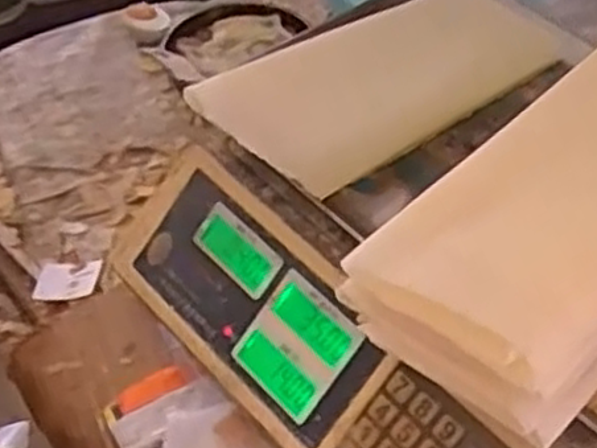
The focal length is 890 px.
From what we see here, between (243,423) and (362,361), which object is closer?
(362,361)

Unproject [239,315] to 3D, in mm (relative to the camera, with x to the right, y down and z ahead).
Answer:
(-33, 53, 520)

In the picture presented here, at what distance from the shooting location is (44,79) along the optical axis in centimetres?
81.6

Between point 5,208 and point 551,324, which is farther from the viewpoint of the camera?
point 5,208

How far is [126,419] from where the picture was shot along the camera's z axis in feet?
1.798

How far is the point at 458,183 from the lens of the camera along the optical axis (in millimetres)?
423

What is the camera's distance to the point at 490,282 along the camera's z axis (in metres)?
0.376

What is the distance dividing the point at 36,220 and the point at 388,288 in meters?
0.407

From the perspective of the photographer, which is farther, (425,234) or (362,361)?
(362,361)

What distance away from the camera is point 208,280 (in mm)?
540

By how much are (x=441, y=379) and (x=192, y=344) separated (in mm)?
194

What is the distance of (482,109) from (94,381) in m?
0.304

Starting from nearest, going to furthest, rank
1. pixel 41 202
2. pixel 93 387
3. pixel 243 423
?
pixel 243 423
pixel 93 387
pixel 41 202

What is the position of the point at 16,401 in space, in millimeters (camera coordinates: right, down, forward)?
(-339, 217, 1112)

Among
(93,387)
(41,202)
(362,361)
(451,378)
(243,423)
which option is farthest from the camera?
(41,202)

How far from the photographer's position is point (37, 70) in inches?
32.70

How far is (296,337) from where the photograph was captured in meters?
0.497

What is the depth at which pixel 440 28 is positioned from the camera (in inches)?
22.12

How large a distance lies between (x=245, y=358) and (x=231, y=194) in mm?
99

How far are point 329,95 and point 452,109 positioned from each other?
0.248 feet

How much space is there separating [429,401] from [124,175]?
0.367 meters

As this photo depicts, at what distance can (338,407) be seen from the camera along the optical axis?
0.472 m

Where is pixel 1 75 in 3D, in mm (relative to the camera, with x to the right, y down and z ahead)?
(-254, -126, 819)
